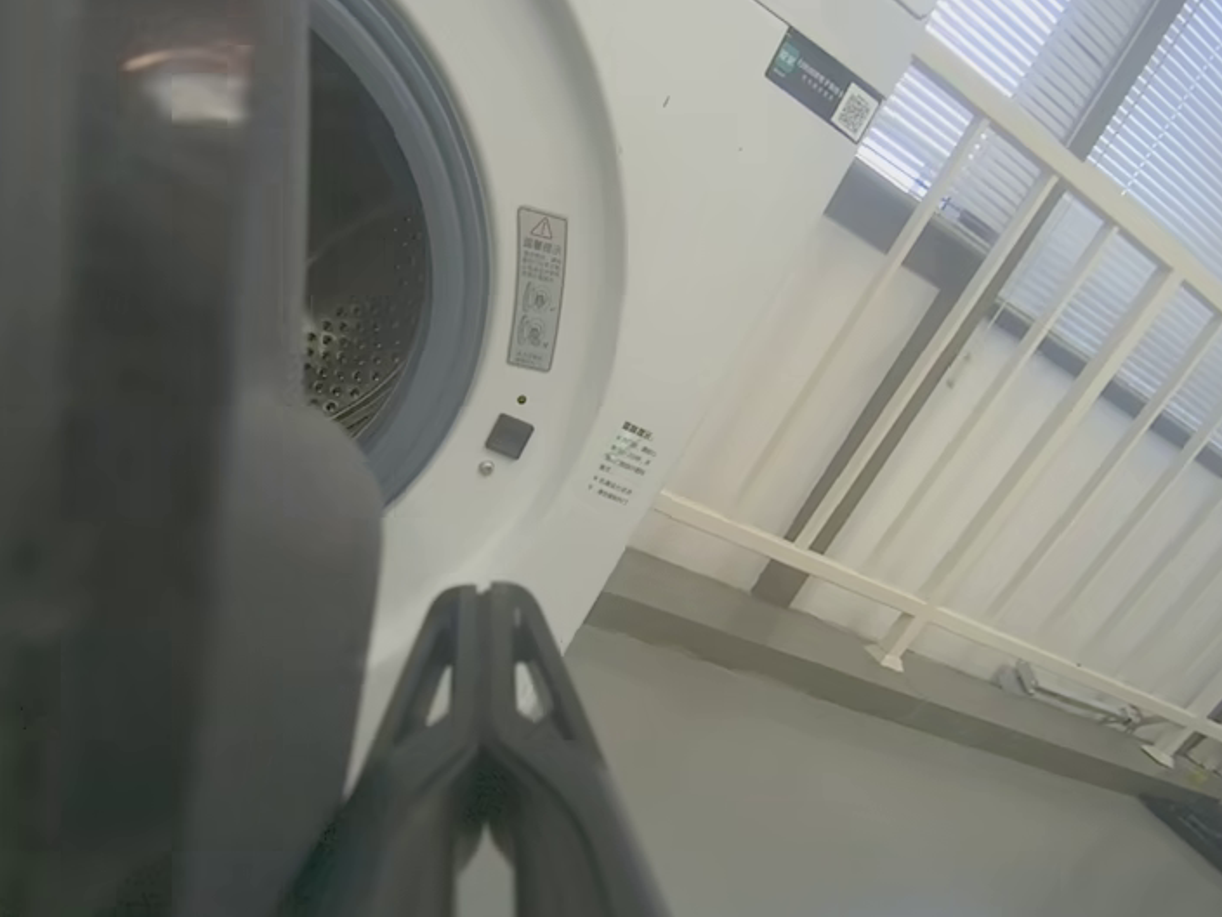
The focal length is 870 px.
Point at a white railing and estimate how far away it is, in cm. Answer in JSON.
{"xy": [1219, 582], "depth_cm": 182.1}
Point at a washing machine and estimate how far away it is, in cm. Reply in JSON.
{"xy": [471, 421], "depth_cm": 45.3}
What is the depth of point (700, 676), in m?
1.398
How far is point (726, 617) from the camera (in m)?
1.529
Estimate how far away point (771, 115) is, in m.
0.398
